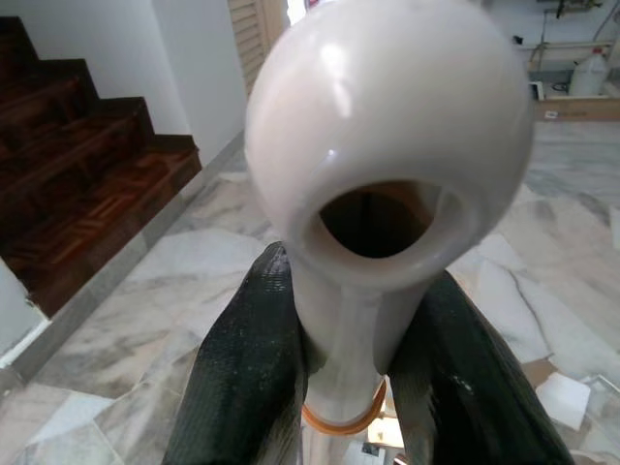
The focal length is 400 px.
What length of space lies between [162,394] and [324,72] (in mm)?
1057

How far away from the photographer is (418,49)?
0.185 feet

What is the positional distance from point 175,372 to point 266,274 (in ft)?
3.432

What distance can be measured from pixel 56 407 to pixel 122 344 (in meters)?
0.200

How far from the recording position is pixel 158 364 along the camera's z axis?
102.4cm

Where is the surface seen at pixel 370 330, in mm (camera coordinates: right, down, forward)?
(9, 16, 63)

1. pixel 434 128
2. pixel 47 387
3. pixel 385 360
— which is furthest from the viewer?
pixel 47 387

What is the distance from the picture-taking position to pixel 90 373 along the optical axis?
40.43 inches

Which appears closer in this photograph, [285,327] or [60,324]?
[285,327]

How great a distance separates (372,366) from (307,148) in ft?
0.142

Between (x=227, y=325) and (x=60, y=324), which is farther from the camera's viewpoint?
(x=60, y=324)

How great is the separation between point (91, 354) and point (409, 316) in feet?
4.037

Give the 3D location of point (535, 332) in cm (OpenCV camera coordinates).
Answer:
(55.1, 25.4, 97.1)

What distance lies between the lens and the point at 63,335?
1.111 meters

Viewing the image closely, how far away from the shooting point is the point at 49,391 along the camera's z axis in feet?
3.275

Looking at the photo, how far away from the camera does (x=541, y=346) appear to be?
3.086 ft

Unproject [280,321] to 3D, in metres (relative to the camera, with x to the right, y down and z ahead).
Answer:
(-0.005, 0.015, 0.064)

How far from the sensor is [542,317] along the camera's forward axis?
1005mm

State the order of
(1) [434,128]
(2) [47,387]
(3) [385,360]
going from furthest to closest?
1. (2) [47,387]
2. (3) [385,360]
3. (1) [434,128]

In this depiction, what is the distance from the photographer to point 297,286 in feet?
0.203

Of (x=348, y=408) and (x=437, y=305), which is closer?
(x=437, y=305)

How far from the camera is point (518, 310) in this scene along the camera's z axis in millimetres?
1029

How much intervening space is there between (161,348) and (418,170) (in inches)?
45.05
